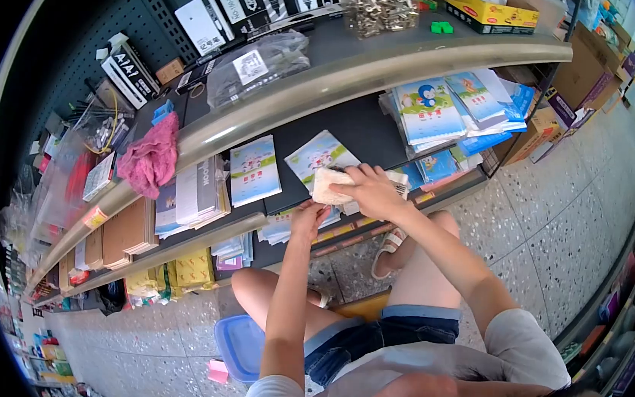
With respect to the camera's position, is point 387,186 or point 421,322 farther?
point 421,322

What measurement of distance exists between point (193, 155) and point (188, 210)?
1.029 ft

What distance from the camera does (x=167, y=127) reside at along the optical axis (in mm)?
259

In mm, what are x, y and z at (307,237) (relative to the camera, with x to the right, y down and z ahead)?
(-22, 82, 489)

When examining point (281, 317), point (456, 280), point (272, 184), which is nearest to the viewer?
point (456, 280)

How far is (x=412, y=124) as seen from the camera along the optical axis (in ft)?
1.763

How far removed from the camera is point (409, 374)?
0.225 m

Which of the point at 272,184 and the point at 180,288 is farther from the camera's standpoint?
the point at 180,288

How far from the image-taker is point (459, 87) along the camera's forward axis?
1.741 feet

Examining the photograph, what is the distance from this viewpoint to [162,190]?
2.140 feet

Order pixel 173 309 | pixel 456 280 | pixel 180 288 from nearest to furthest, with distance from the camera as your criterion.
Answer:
1. pixel 456 280
2. pixel 180 288
3. pixel 173 309

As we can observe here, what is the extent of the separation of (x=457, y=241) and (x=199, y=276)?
104.5 centimetres

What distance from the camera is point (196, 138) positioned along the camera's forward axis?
288 millimetres

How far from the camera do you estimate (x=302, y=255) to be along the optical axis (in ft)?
1.541

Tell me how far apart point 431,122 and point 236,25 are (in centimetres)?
50.0

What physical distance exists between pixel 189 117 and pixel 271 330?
39.0cm

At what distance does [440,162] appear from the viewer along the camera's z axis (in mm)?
908

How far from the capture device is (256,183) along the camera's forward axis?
0.611 m

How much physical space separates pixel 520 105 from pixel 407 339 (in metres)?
0.773

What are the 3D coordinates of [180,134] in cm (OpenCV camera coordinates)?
(-19.5, -8.9, 28.1)

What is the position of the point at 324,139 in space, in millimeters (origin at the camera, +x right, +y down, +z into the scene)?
(17, -158, 613)

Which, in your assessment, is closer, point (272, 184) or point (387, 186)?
point (387, 186)

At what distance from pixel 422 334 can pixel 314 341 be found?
0.850 ft
